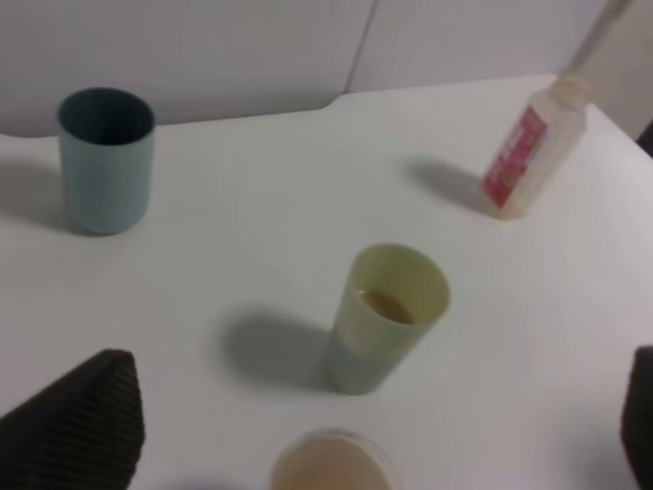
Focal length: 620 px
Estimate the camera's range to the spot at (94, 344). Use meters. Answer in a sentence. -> The estimated depth of the spot at (94, 344) from the camera is 0.434 m.
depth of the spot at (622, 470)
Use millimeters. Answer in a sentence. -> From the viewpoint of this photo, the spot at (622, 470) is 514 mm away.
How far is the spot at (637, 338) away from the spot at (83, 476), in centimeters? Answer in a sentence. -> Taking depth into account, the spot at (637, 338) and the spot at (83, 476) are 64.7 cm apart.
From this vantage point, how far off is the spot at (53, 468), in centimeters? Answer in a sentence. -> The estimated depth of the spot at (53, 468) from the camera is 9.5 cm.
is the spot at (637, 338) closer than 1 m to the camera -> yes
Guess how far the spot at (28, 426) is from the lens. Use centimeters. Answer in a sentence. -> Looking through the camera, the spot at (28, 426) is about 9.2 cm away.
